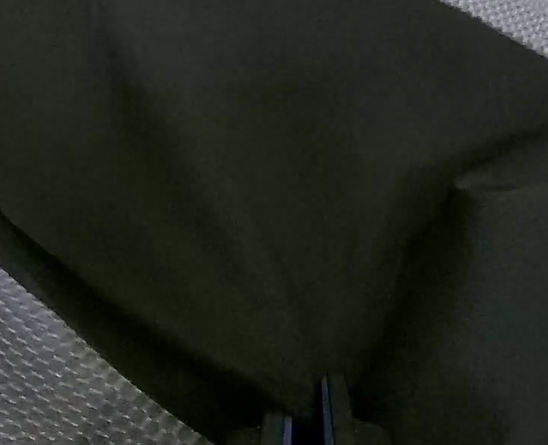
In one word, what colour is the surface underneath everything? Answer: Grey
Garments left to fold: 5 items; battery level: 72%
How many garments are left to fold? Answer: There are 5 items left to fold.
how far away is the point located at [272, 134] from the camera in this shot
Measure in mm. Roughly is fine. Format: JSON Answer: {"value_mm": 160}
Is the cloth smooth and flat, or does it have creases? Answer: The cloth has creases in it.
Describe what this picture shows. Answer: A piece of very dark fabric lies rumpled on a grey textured surface, with the tips of a gripper at the bottom edge.
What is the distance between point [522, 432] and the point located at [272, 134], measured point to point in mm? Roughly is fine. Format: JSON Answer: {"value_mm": 123}
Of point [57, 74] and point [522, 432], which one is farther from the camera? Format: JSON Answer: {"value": "point [57, 74]"}
